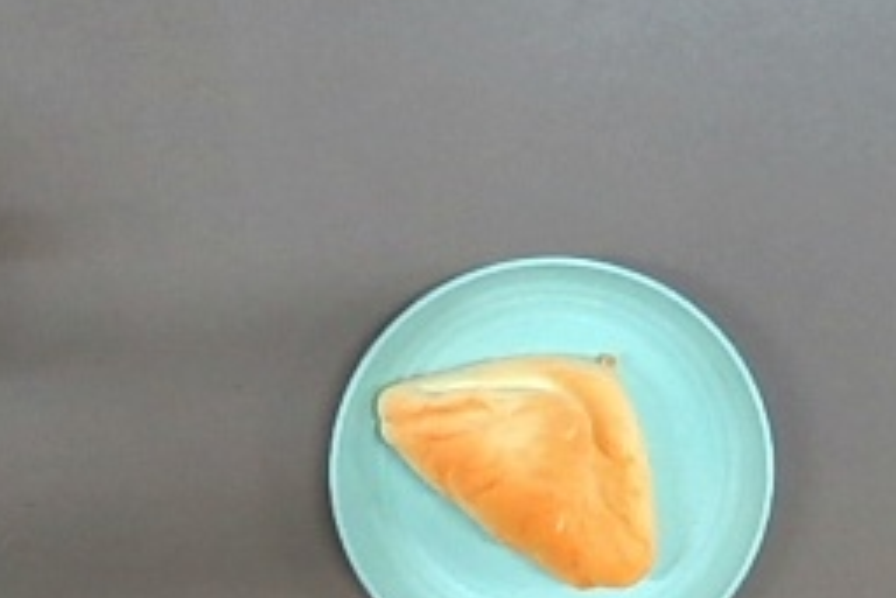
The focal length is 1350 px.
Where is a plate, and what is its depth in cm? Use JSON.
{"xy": [432, 568], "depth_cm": 62.9}
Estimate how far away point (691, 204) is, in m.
0.608
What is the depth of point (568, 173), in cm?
60.7
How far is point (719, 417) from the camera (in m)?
0.613
